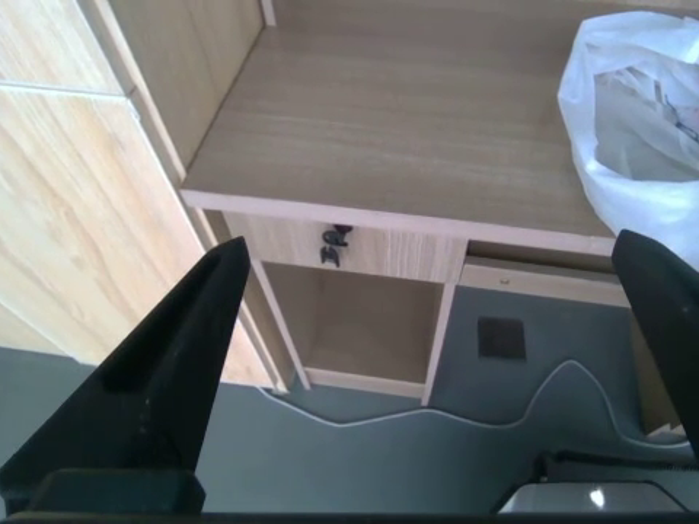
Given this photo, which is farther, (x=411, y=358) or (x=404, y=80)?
(x=411, y=358)

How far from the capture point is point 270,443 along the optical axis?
1.058 metres

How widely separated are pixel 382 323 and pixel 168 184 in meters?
0.628

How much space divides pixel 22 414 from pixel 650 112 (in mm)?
1344

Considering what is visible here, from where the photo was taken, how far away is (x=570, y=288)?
578mm

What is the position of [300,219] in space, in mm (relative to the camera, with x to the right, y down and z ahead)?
(-53, -47, 547)

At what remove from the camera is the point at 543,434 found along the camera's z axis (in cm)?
101.6

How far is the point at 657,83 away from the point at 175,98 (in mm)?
569

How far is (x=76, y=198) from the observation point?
58.8 cm

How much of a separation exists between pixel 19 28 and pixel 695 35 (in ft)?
2.029

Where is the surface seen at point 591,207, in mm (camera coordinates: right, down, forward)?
(256, -57, 490)

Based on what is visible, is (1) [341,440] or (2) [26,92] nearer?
(2) [26,92]

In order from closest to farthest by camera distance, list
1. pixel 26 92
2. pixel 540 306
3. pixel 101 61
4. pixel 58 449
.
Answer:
pixel 58 449 → pixel 101 61 → pixel 26 92 → pixel 540 306

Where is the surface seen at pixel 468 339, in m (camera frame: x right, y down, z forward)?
(0.291, 0.192, 1.152)

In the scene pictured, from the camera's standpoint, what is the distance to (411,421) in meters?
1.059

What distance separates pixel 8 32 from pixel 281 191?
0.842 feet

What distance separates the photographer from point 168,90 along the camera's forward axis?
490 mm

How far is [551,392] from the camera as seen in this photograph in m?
1.066

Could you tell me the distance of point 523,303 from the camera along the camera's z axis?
3.985 ft

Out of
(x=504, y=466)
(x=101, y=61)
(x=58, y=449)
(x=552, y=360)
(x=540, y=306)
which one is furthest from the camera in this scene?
(x=540, y=306)

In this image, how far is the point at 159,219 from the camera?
1.932 feet

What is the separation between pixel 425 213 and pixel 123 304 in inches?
22.30

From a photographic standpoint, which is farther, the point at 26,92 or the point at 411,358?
the point at 411,358
